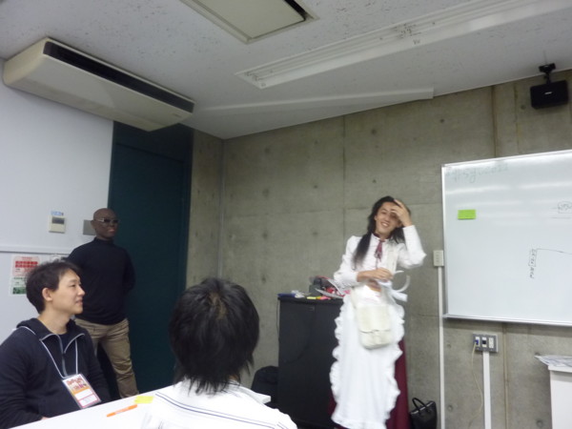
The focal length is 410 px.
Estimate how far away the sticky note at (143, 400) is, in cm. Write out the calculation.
Endpoints: (134, 400), (153, 399)
True span ~ 8.3 cm
Span in the image = sqrt((153 - 134)**2 + (400 - 399)**2) = 19 px
Depth = focal length * true span / span in the image = 410 * 8.3 / 19 = 179.1 cm
